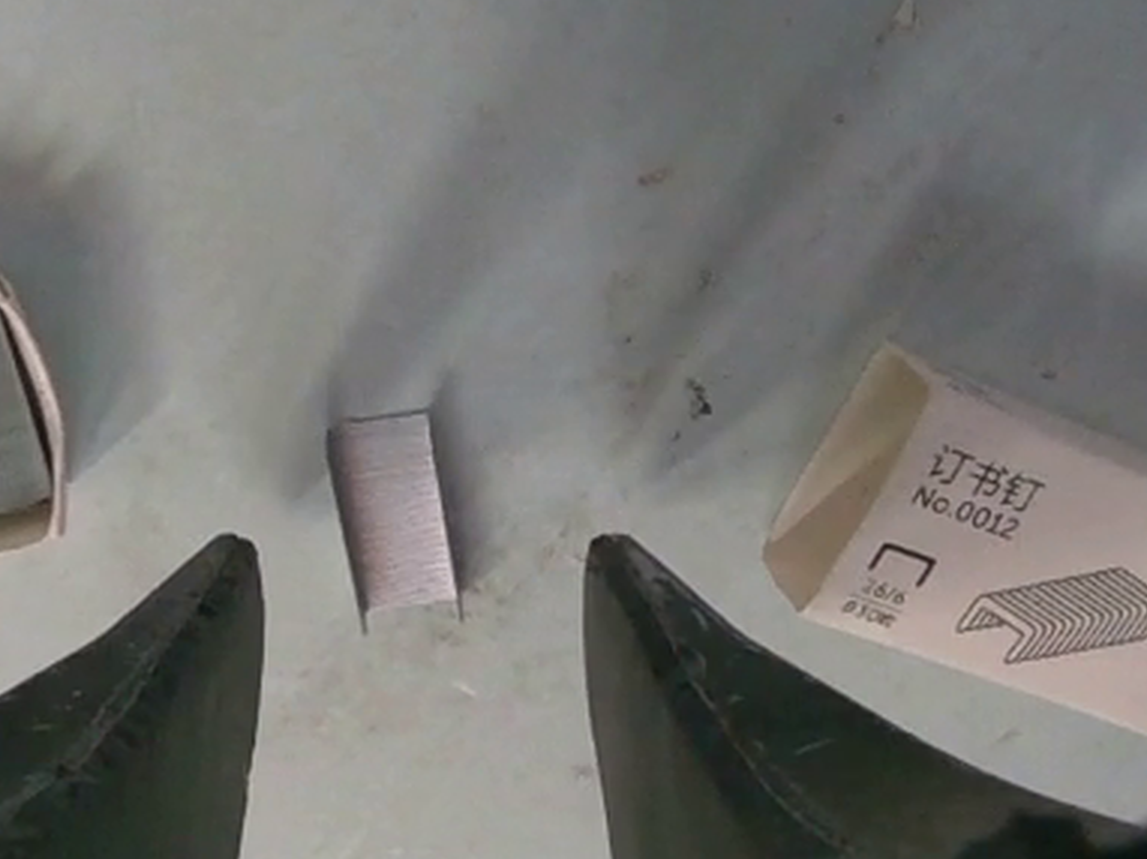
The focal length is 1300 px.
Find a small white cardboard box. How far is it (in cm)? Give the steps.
Location: (998, 545)
Edges: (988, 677), (1092, 437)
Size in pixels = √((1092 − 988)² + (677 − 437)²) = 262 px
Real size ≈ 3.0 cm
Depth = focal length × real size ÷ size in pixels = 1300 × 3.0 ÷ 262 = 14.9 cm
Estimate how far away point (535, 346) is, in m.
0.15
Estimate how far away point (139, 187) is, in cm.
14.0
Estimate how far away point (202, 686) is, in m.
0.11
